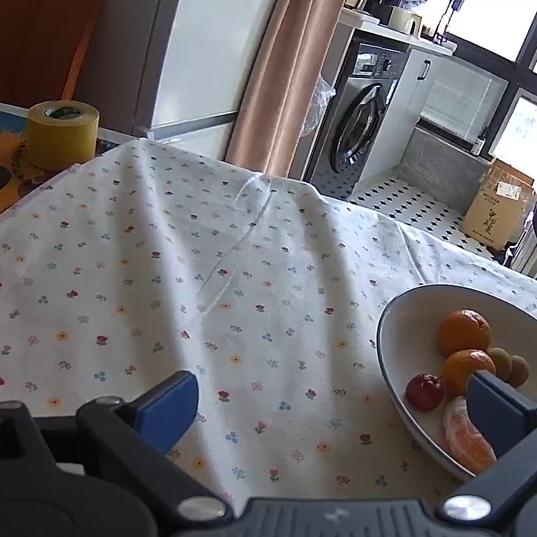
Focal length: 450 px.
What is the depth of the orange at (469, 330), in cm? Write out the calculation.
Real span: about 4.0 cm
Edges: (437, 336), (489, 327)
Span in pixels = sqrt((489 - 437)^2 + (336 - 327)^2) = 53 px
Distance from the camera = focal length * real span / span in pixels = 450 * 4.0 / 53 = 34.0 cm
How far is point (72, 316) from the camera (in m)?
0.248
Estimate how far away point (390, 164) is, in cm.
265.2
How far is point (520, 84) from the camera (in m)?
2.394
